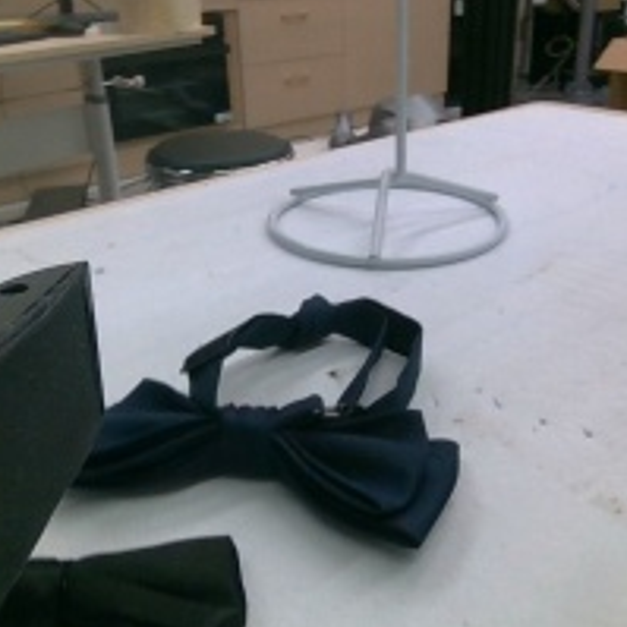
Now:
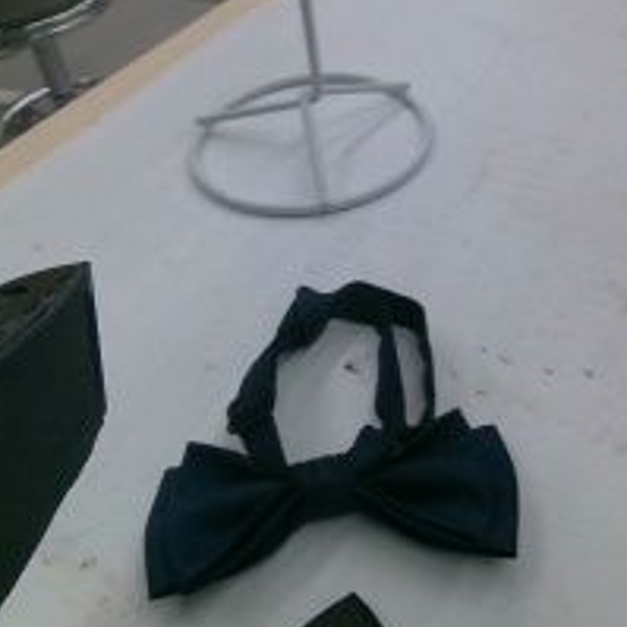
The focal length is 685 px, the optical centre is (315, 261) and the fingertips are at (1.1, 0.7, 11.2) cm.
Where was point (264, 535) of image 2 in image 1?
[163, 454]
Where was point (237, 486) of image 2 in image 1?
[163, 412]
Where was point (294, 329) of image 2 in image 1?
[291, 324]
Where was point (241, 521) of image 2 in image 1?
[141, 431]
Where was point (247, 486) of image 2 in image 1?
[171, 413]
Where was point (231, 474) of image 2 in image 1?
[165, 403]
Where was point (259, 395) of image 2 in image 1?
[220, 342]
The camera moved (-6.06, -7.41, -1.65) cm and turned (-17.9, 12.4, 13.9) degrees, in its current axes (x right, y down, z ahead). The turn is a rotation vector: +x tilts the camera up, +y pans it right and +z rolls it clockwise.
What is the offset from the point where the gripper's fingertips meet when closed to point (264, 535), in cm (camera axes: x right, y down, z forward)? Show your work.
In image 1: (163, 454)
Lens distortion: small
With the camera's turn undone = (163, 454) rotated by (17.9, -12.4, -13.9) degrees = (36, 291)
Parallax in y = 291 − 535 = -244 px
Pixels from centre = 291 − 261 = 30 px
Depth = (focal length × move down − pixels from centre × move ahead) / parallax = (685 × (-7.41) − 30 × (-1.65)) / (-244) = (-5075.85 − (-49.5)) / (-244) = -5026.35 / (-244) = 20.6 cm
Right of the camera = (x − centre x) × depth / focal length = (264 − 315) × 20.6 / 685 = -1.5 cm
Down from the camera = (y − centre y) × depth / focal length = (535 − 261) × 20.6 / 685 = 8.2 cm
From the fingertips = (right, down, depth) − fingertips = (-1.5, 8.2, 20.6) − (1.1, 0.7, 11.2) = (-2.6, 7.5, 9.4) cm
If I closed now, would that point be between the fingertips? no
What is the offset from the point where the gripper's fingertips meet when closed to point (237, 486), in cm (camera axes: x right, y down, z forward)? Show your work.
In image 1: (163, 412)
Lens distortion: small
With the camera's turn undone = (163, 412) rotated by (17.9, -12.4, -13.9) degrees = (22, 252)
Parallax in y = 252 − 486 = -234 px
Pixels from centre = 252 − 261 = -9 px
Depth = (focal length × move down − pixels from centre × move ahead) / parallax = (685 × (-7.41) − (-9) × (-1.65)) / (-234) = (-5075.85 − 14.85) / (-234) = -5090.7 / (-234) = 21.8 cm
Right of the camera = (x − centre x) × depth / focal length = (237 − 315) × 21.8 / 685 = -2.5 cm
Down from the camera = (y − centre y) × depth / focal length = (486 − 261) × 21.8 / 685 = 7.2 cm
From the fingertips = (right, down, depth) − fingertips = (-2.5, 7.2, 21.8) − (1.1, 0.7, 11.2) = (-3.6, 6.5, 10.6) cm
If I closed now, would that point be between the fingertips? no
